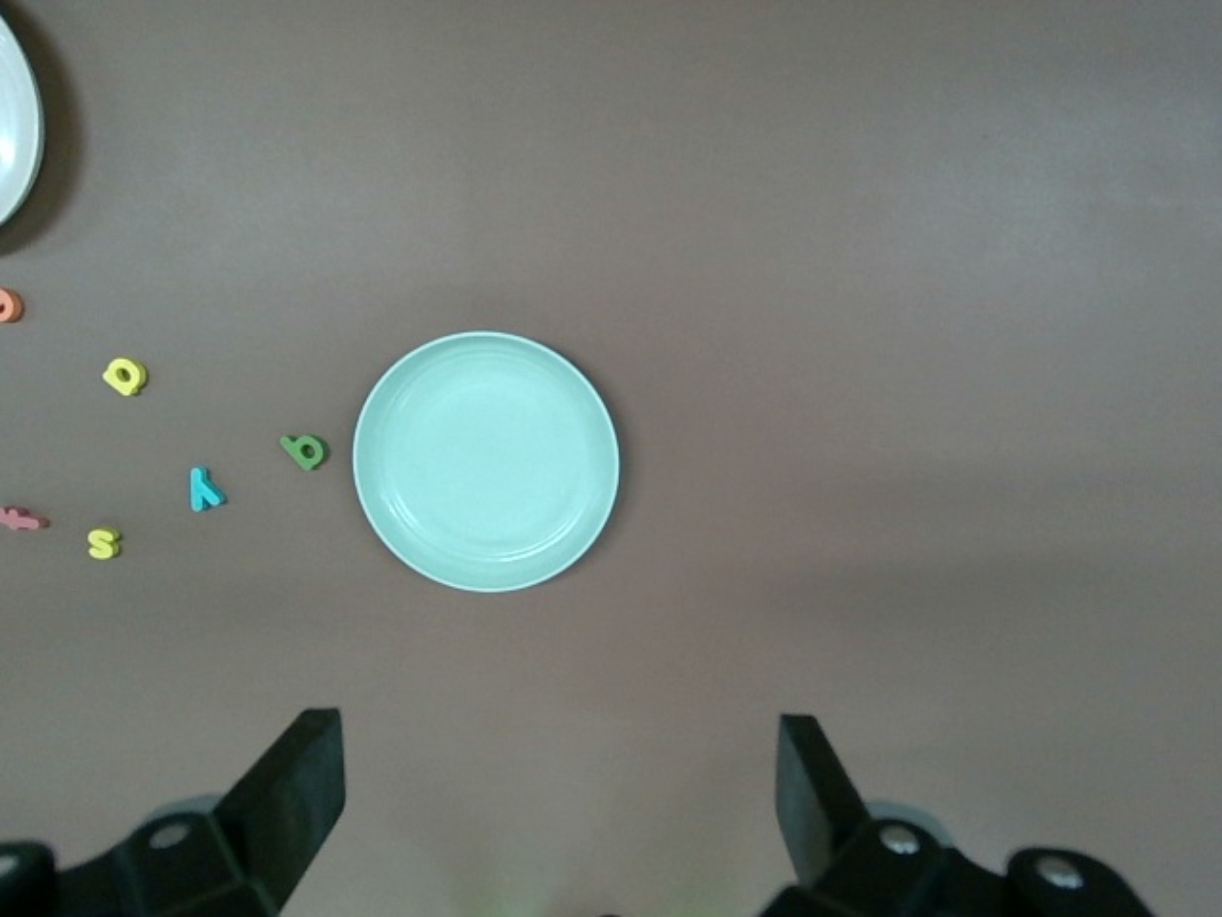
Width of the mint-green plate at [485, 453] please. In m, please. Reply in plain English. Maybe 0.198 m.
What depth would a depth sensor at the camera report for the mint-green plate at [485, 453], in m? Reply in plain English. The depth is 0.571 m.
